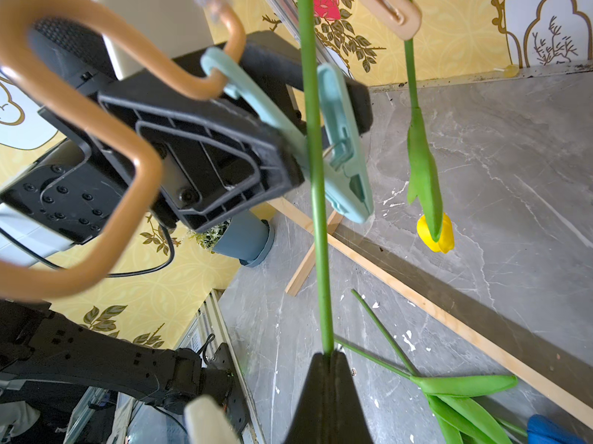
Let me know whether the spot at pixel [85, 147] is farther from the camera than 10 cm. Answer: yes
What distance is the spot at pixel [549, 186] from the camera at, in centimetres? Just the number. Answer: 28.5
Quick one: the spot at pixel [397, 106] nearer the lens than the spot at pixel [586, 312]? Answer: no
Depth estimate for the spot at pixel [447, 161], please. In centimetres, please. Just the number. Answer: 40.9
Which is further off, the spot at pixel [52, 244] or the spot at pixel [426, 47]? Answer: spot at pixel [426, 47]
